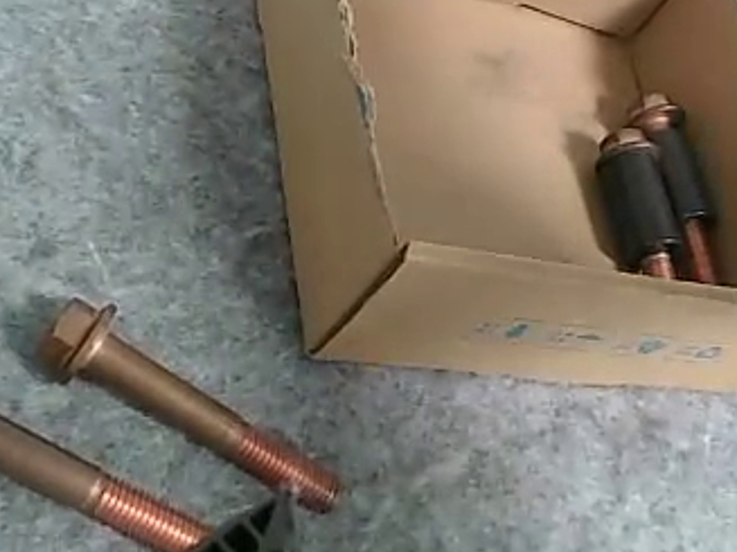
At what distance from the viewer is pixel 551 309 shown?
0.246 metres

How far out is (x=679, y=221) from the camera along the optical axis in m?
0.330

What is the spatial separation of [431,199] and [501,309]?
0.223ft

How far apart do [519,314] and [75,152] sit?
4.59 inches

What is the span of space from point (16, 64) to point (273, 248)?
0.079 meters

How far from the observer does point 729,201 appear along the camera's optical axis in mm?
336

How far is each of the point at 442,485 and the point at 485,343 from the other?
3.8 centimetres

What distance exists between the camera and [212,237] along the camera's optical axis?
0.856ft

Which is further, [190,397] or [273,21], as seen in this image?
[273,21]

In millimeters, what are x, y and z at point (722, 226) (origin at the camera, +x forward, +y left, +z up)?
(336, -116, 16)

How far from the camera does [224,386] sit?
24.0 cm

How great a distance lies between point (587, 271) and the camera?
23.9 cm

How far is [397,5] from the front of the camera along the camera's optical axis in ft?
1.117

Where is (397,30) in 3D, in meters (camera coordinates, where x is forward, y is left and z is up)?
(0.335, -0.009, 0.078)

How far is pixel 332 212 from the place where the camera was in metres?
0.246

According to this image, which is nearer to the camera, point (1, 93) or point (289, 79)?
point (1, 93)

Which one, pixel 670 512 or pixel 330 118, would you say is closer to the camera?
pixel 330 118

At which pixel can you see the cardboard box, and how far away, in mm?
(530,102), 347 mm
